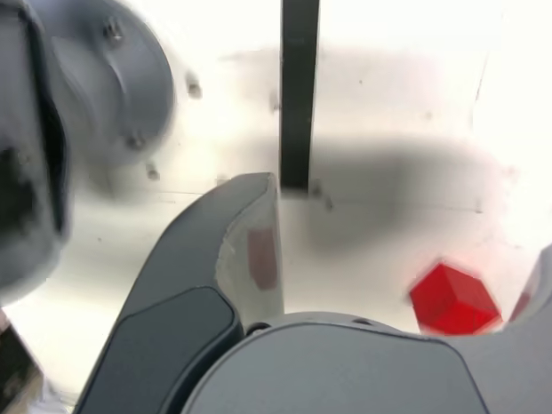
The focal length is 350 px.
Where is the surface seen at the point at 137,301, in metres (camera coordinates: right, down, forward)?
(-0.030, 0.020, 0.074)

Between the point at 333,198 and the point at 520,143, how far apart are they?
0.117 meters

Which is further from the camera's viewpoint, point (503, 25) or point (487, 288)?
point (487, 288)

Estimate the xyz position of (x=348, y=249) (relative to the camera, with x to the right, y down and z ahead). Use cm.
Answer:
(5.6, 3.2, 26.8)

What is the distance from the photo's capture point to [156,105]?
0.201m

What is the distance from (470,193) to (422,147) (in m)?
0.050

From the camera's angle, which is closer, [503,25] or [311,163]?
[503,25]

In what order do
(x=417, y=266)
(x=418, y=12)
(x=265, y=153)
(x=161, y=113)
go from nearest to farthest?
(x=418, y=12)
(x=161, y=113)
(x=265, y=153)
(x=417, y=266)

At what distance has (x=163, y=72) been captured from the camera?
0.642ft

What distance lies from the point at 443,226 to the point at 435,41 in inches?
4.95

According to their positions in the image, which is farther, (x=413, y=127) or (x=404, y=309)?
(x=404, y=309)

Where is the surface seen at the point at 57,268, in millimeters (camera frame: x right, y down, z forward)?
(-197, 56, 307)

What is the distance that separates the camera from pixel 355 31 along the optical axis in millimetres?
183

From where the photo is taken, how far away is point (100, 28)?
17.7 centimetres

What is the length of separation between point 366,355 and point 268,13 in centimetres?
17.9

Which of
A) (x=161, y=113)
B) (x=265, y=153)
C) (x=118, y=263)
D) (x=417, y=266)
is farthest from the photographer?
(x=118, y=263)

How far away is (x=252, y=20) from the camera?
7.24 inches

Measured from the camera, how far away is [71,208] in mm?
265

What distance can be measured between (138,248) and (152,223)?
32 mm

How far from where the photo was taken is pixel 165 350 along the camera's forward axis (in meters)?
0.063

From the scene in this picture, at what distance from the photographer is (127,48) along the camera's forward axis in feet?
0.601

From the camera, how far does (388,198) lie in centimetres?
23.9
